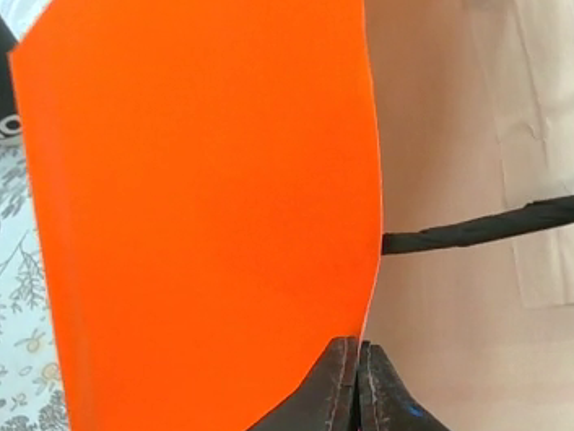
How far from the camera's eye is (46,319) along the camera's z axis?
0.454m

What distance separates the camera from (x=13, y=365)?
443 mm

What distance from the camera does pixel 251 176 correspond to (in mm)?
187

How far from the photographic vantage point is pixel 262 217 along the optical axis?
0.182 meters

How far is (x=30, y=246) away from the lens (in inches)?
19.18

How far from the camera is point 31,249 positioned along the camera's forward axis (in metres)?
0.485

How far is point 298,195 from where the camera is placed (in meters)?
0.171
